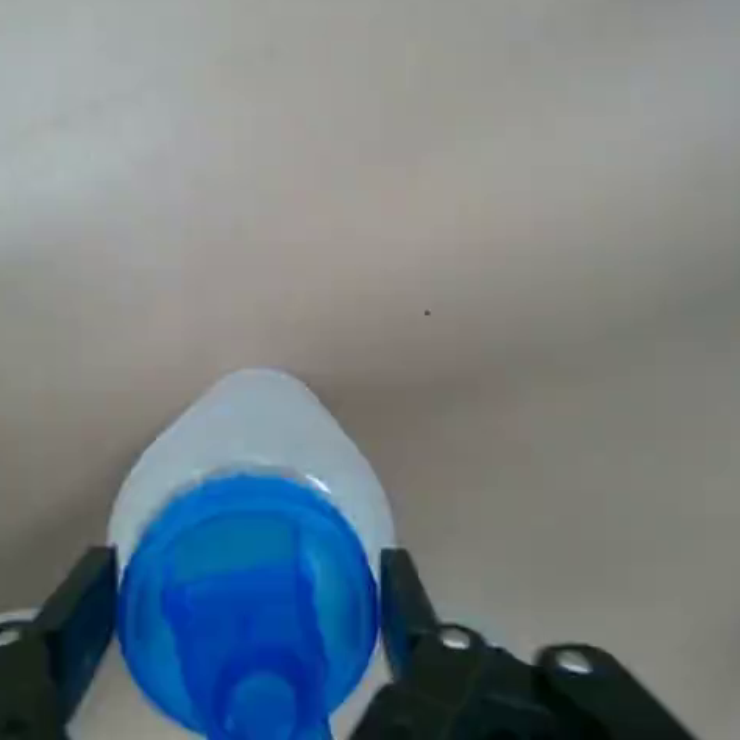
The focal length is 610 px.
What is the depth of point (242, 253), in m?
0.37
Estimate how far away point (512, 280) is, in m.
0.37
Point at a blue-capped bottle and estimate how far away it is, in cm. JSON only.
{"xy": [252, 525], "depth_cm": 13.3}
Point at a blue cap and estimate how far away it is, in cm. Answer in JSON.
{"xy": [247, 603], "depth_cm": 12.4}
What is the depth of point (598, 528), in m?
0.40
